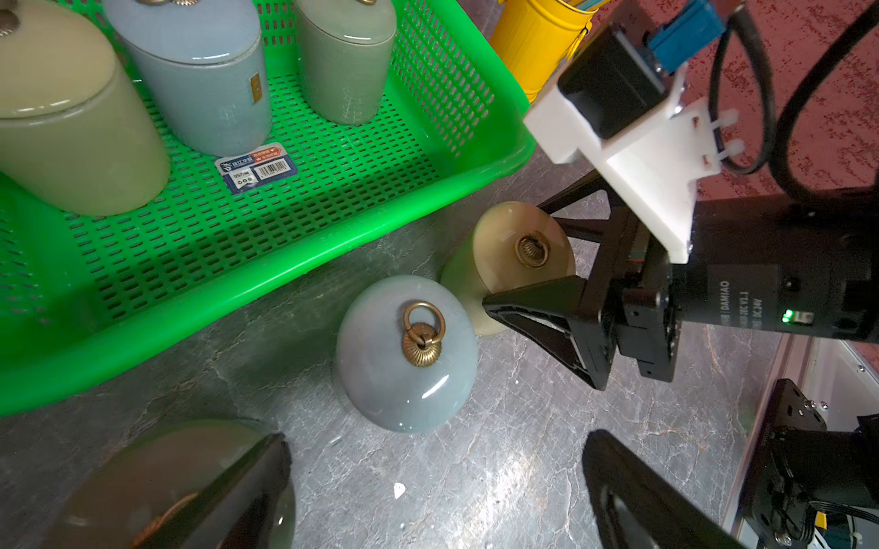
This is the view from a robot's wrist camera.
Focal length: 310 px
Query: Would moving the gripper left in the camera's view bring it closer to the blue-grey tea canister at 193,42?
Result: yes
Query: Would a gripper starting at the right edge of the image have less or more risk of hitting the blue-grey tea canister at 193,42 than one at the left edge?
Result: less
